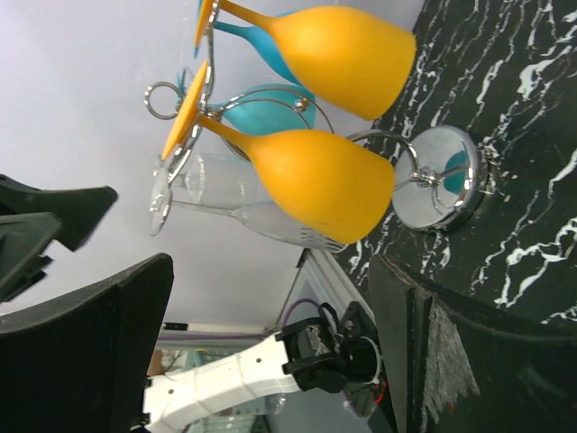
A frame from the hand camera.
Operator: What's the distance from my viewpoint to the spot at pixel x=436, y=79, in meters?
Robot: 0.507m
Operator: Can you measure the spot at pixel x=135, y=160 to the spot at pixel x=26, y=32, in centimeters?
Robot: 21.4cm
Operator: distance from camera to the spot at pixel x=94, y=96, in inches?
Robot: 20.8in
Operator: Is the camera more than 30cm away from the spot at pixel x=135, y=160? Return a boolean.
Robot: true
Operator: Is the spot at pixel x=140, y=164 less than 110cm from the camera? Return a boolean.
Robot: true
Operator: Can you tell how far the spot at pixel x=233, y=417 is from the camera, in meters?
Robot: 0.797m
